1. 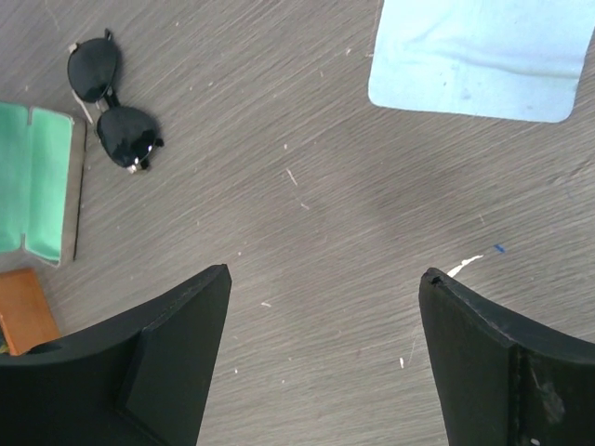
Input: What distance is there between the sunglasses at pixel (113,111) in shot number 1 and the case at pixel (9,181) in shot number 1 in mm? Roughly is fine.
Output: 153 millimetres.
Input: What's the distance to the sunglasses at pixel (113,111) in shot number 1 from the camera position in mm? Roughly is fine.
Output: 385 millimetres.
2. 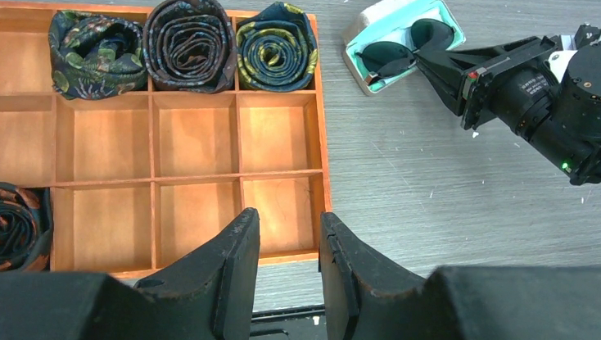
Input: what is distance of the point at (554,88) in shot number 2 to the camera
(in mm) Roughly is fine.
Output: 327 millimetres.
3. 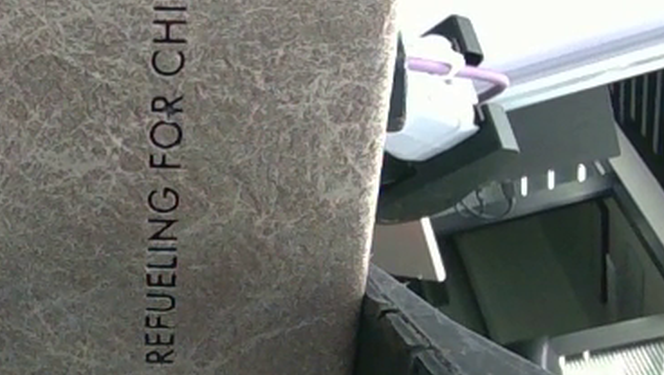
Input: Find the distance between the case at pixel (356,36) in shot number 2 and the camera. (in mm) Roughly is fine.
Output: 397 millimetres.
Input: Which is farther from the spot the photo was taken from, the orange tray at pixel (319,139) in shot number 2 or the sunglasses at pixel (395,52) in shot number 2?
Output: The sunglasses.
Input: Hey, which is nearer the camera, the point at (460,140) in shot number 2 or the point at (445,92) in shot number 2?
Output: The point at (445,92) in shot number 2.
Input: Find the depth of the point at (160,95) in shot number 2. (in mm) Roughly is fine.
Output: 343 millimetres.
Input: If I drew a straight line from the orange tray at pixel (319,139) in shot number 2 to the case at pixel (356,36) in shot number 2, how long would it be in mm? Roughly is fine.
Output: 128 millimetres.
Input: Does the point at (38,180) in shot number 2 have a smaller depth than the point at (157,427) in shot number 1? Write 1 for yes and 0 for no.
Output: 0
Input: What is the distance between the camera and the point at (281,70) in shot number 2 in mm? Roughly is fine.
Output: 374 millimetres.
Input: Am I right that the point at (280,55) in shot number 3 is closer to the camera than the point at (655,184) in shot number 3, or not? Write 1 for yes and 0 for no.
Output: 1
